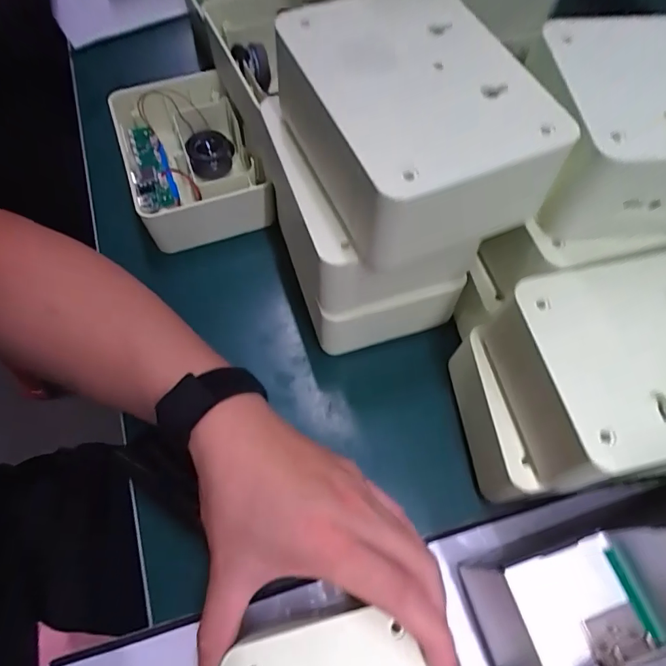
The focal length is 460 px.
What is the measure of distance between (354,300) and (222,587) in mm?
174

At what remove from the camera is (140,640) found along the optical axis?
26.2 centimetres

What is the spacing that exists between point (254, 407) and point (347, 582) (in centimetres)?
10.1

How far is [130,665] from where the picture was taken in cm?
25.9

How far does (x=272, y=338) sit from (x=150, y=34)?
0.480 metres

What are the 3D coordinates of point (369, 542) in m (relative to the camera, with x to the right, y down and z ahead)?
(0.018, 0.104, 0.228)

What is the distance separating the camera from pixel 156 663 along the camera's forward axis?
259mm

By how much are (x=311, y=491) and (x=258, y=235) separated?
23.7cm

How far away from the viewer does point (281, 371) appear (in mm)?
334

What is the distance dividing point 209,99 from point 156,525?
348 millimetres

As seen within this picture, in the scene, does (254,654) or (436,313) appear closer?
(254,654)

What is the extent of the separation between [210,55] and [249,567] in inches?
15.63

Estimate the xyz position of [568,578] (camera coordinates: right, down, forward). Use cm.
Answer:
(10.8, 11.3, 21.0)

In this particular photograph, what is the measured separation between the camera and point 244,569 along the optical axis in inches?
8.85

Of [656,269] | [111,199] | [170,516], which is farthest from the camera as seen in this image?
[111,199]

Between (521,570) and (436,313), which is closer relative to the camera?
(521,570)

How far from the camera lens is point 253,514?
22.1 cm

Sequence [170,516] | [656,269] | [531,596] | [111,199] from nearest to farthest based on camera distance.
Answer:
[531,596] < [656,269] < [170,516] < [111,199]

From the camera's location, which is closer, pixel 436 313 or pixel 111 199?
pixel 436 313

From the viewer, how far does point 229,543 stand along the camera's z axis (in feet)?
0.733

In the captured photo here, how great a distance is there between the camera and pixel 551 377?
22.0 cm

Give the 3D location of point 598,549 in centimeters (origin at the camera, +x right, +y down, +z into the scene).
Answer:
(12.4, 10.1, 21.4)

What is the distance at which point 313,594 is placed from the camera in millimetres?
273
